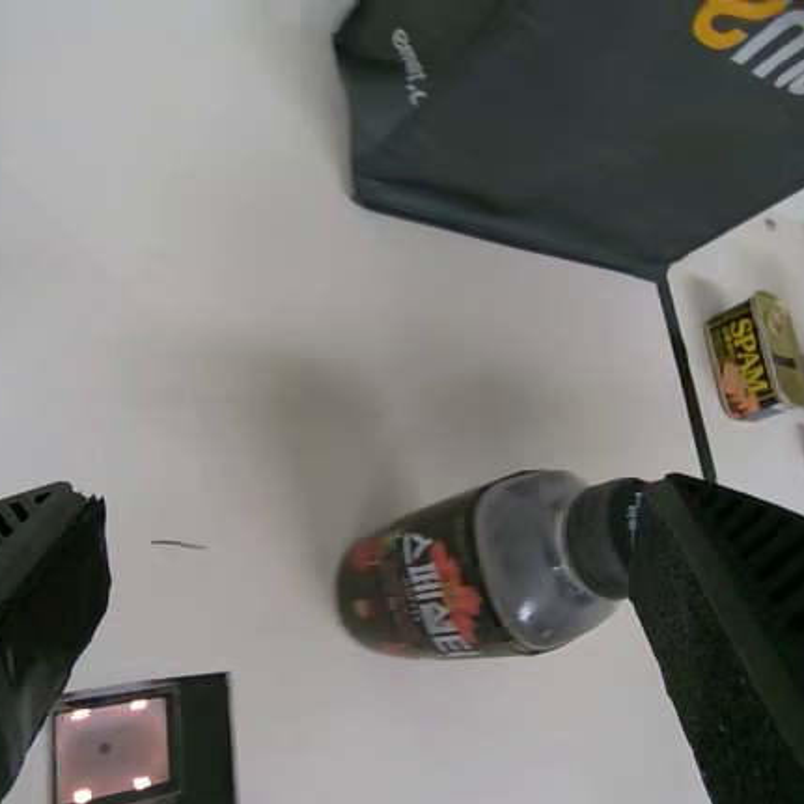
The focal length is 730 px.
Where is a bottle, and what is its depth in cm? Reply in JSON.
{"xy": [508, 568], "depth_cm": 25.7}
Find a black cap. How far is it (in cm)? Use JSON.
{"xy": [599, 530], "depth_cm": 24.0}
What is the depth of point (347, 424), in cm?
38.8
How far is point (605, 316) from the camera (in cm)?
54.7
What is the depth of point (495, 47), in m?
0.359
